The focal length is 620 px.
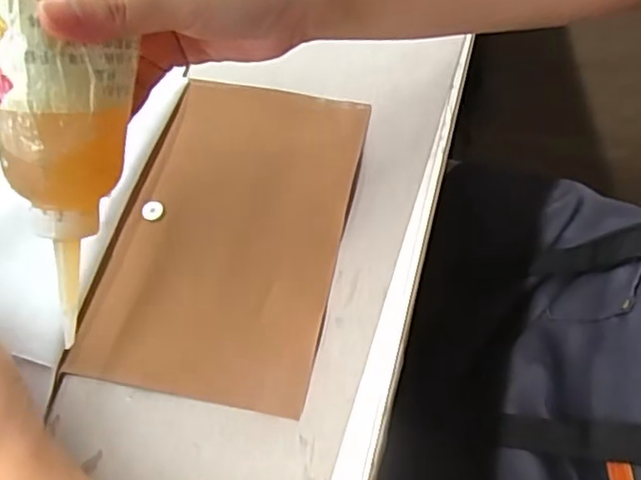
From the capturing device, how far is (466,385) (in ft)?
1.647

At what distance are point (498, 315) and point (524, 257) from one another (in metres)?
0.060

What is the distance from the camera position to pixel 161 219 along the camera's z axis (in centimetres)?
36.6

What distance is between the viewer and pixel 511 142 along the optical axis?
0.807 metres

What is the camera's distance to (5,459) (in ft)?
0.841

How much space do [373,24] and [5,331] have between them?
0.256 m

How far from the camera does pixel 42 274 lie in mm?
341

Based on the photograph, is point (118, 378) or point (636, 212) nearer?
point (118, 378)

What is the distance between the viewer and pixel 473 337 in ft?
1.715

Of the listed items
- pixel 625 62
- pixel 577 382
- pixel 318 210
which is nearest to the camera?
pixel 318 210

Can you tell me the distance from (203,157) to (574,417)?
0.970ft

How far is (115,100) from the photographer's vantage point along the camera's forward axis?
0.899 feet

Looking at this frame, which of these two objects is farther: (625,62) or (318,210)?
(625,62)

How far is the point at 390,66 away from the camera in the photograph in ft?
1.329

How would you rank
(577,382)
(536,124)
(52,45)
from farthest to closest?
1. (536,124)
2. (577,382)
3. (52,45)

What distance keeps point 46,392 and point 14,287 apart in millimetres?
62

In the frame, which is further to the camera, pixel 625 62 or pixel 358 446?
pixel 625 62

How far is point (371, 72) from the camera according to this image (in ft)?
1.328

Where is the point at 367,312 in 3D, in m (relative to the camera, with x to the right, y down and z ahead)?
(0.026, 0.040, 0.333)

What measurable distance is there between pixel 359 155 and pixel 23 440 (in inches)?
9.39

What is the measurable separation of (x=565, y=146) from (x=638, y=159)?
93mm

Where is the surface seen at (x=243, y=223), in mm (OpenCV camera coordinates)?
(-46, -10, 367)

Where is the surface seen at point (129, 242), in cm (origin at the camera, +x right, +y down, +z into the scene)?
(-11.2, 0.1, 36.1)
